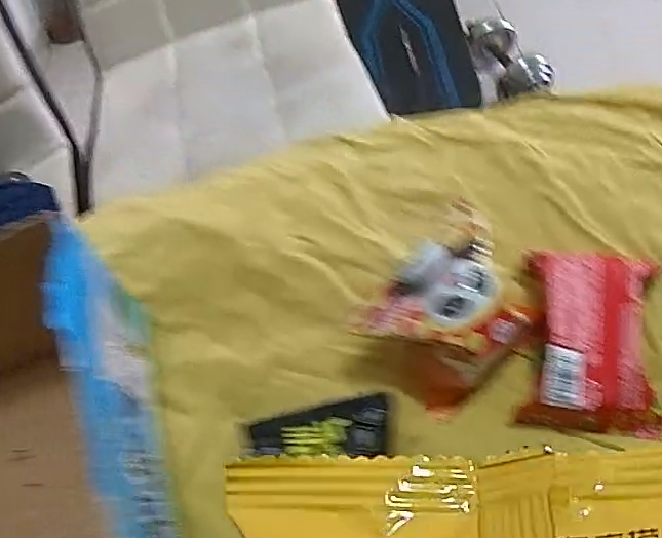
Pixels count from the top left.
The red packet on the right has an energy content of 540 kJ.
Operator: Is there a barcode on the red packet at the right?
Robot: Yes, there is a barcode on it.
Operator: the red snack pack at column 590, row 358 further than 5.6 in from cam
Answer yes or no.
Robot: yes
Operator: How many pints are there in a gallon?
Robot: Eight pints
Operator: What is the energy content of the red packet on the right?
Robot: 540 kJ
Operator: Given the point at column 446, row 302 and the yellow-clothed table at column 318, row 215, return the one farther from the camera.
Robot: yellow-clothed table
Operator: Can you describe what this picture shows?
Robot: Several packaged items in colourful wrappers lie on a wrinkled yellow cloth, with white padded seating and a pair of shiny metal objects in the background.
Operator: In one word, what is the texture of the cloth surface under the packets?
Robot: Wrinkled
